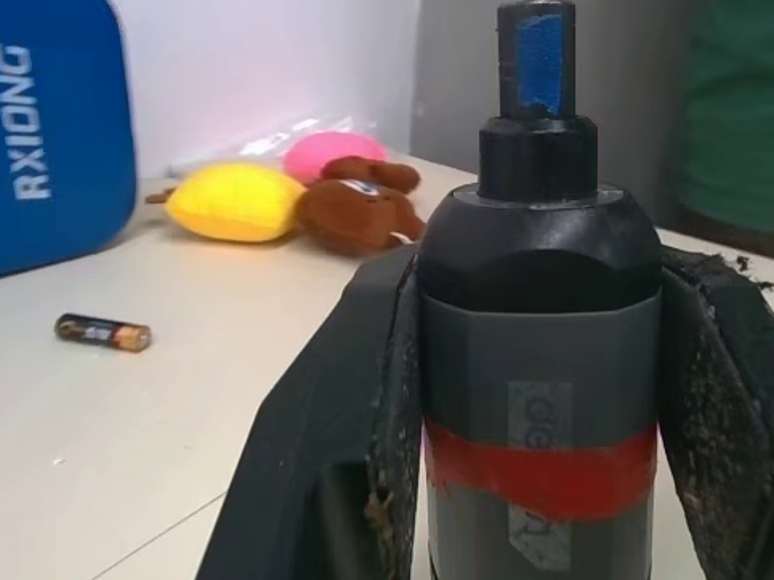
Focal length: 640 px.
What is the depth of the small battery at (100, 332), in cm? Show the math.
Real size ≈ 5.4 cm
Edges: (55, 325), (149, 341)
Apparent size = √((149 - 55)² + (341 - 325)²) = 95 px
Distance from the camera = focal length × real size / apparent size = 640 × 5.4 / 95 = 36.4 cm
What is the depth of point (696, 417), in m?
0.071
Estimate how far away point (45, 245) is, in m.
0.423
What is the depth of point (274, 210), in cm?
48.3
